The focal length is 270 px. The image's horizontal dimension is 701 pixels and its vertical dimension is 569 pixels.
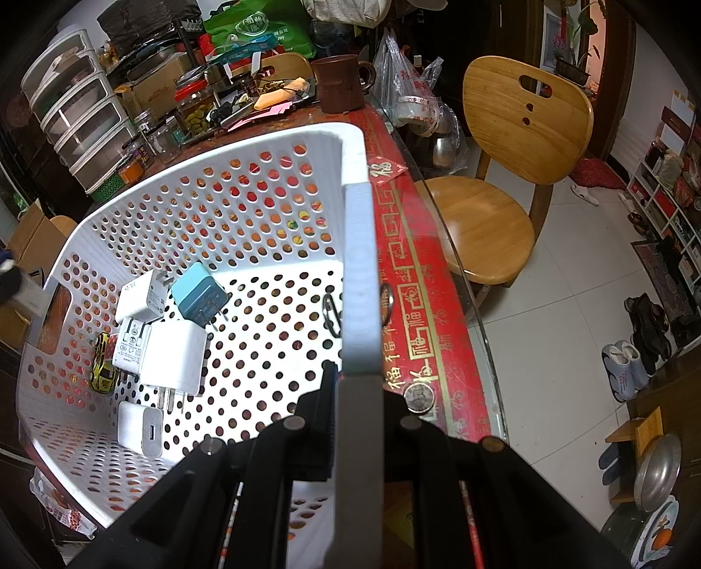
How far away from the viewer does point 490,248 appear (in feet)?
2.173

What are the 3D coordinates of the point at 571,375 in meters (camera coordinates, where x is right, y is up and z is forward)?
(0.896, -0.301, 0.773)

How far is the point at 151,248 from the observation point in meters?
0.216

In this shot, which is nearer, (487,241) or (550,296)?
(487,241)

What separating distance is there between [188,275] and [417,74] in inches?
31.36

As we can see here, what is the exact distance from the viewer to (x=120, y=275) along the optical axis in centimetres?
23.1

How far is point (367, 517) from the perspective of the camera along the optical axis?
47 mm

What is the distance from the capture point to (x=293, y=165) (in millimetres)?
156

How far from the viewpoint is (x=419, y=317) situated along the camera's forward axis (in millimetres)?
205

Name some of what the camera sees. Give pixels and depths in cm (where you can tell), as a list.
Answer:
- coin [419, 396]: 17.2 cm
- wooden chair [491, 210]: 72.4 cm
- small yellow toy car [103, 363]
- teal charger [200, 296]: 20.2 cm
- brown mug [340, 86]: 38.5 cm

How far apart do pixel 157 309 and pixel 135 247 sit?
0.071 meters

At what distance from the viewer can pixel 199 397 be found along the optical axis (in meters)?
0.185

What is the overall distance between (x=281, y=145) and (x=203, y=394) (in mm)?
192

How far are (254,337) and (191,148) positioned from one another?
0.582 meters

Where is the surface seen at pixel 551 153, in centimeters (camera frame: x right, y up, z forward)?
(54.7, 39.7, 48.7)

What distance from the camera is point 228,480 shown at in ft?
0.206

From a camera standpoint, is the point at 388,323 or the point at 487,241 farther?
the point at 487,241

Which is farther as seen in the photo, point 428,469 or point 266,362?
point 266,362
